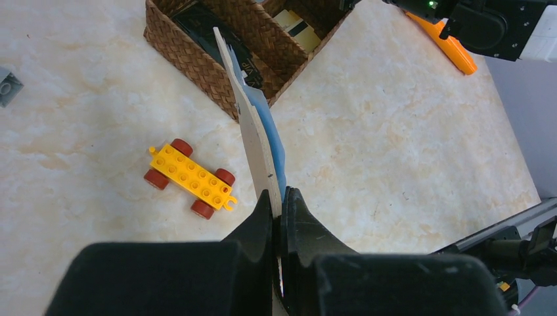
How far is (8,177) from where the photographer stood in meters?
0.290

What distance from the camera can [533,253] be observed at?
435 millimetres

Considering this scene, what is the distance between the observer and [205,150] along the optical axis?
1.236 ft

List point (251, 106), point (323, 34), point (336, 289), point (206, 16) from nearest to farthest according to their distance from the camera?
point (336, 289) < point (251, 106) < point (206, 16) < point (323, 34)

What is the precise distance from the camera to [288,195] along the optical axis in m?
0.137

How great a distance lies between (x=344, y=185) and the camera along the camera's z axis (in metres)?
0.450

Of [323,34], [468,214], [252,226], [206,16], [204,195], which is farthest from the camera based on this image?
[468,214]

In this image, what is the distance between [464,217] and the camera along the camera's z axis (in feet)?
1.771

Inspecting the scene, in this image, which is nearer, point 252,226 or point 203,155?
point 252,226

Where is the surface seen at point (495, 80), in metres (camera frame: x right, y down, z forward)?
(0.537, -0.195, 0.709)

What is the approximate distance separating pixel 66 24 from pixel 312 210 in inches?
15.79

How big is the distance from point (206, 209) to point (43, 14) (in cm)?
30.8

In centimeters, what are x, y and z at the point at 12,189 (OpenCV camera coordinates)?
(-27.8, 3.3, 28.9)

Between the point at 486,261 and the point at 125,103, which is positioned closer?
the point at 125,103

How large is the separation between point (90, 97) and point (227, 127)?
0.167m

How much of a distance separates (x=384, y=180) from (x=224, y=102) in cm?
29.5

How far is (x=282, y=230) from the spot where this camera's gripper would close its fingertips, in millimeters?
52

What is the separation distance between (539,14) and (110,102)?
45.7 centimetres

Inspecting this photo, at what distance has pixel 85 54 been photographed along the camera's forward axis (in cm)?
34.7

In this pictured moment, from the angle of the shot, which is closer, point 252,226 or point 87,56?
point 252,226

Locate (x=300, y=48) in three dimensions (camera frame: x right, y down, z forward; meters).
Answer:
(0.023, -0.147, 0.381)

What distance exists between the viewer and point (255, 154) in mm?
134

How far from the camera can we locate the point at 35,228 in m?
0.289

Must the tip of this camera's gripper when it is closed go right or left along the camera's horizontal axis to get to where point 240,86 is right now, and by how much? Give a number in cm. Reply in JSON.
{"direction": "left", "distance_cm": 2.3}

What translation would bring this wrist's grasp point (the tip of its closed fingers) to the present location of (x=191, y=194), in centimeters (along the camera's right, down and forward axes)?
(-11.5, 2.6, 20.7)

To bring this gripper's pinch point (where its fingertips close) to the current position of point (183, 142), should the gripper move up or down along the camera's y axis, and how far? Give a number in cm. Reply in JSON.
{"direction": "up", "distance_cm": 3.8}

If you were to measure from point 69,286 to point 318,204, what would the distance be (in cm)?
40.3
